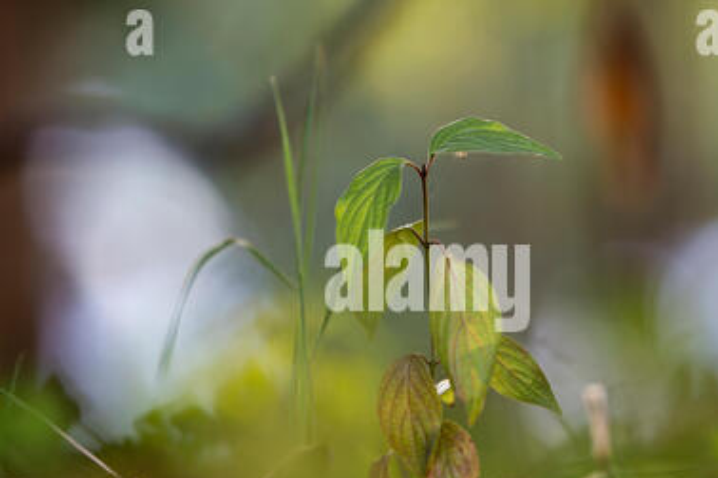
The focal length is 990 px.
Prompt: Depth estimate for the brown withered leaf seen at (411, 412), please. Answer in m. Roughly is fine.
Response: ~0.33 m

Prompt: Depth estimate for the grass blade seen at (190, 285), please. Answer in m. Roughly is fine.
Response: ~0.40 m

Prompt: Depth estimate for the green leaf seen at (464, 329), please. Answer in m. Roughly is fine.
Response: ~0.32 m

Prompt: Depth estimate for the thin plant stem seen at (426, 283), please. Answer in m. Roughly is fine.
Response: ~0.36 m

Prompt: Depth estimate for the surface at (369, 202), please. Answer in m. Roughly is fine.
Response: ~0.34 m

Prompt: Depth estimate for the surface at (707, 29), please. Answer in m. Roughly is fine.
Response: ~0.42 m

